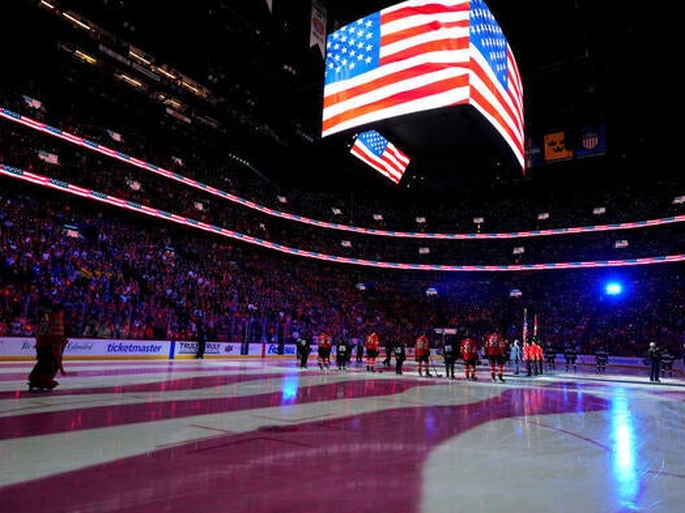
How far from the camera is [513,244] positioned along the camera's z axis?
5263cm

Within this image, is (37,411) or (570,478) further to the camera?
(37,411)

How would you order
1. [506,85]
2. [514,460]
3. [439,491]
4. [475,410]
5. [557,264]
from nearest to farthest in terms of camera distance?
[439,491]
[514,460]
[475,410]
[506,85]
[557,264]

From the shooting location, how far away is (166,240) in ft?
122

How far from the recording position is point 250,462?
4530mm

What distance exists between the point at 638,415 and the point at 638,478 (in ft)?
18.2

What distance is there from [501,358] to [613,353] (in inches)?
1096

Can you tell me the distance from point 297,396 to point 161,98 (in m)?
30.2

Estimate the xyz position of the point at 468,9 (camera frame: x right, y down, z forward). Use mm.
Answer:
(3376, -6587, 11950)

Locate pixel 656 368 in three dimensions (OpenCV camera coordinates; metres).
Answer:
(14.00, 5.01, 19.45)

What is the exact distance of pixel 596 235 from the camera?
4799 centimetres

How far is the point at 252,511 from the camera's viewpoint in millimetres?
3207

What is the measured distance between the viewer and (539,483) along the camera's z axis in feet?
13.1

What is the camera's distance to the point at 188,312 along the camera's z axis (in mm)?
28949

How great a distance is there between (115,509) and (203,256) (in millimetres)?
36056

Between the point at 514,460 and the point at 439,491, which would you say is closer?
the point at 439,491

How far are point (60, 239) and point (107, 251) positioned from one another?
3364mm

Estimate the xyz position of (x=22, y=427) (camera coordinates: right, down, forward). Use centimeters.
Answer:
(-401, 216, 585)

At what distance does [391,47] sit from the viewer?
13.2 m

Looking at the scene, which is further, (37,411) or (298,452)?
(37,411)

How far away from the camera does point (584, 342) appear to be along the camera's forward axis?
1598 inches

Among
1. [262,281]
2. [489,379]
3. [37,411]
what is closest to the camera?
[37,411]

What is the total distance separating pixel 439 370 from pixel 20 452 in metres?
23.0
